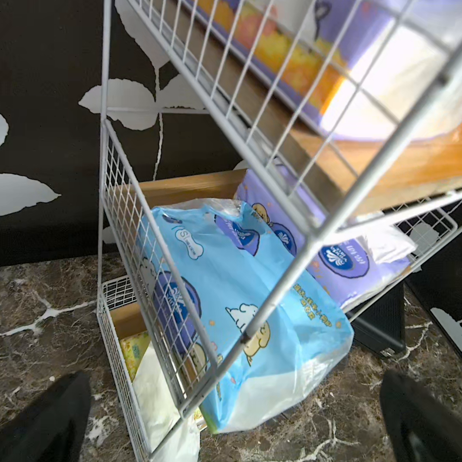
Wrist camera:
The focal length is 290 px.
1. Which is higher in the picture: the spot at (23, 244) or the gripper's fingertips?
The spot at (23, 244)
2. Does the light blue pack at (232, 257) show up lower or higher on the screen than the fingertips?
Higher
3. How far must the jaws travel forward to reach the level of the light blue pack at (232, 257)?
102 millimetres
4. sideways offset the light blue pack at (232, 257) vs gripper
Left 6 millimetres
